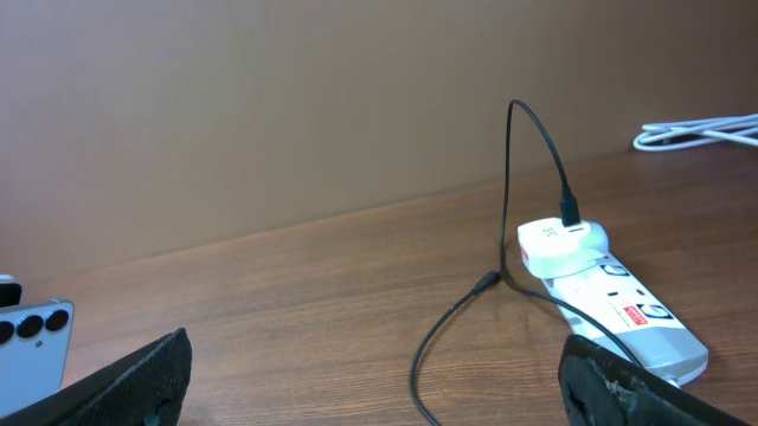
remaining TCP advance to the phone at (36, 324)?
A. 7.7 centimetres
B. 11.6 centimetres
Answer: B
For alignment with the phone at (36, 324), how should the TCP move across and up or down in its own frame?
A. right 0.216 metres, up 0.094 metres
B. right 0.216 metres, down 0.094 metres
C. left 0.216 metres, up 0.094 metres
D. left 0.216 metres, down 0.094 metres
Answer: D
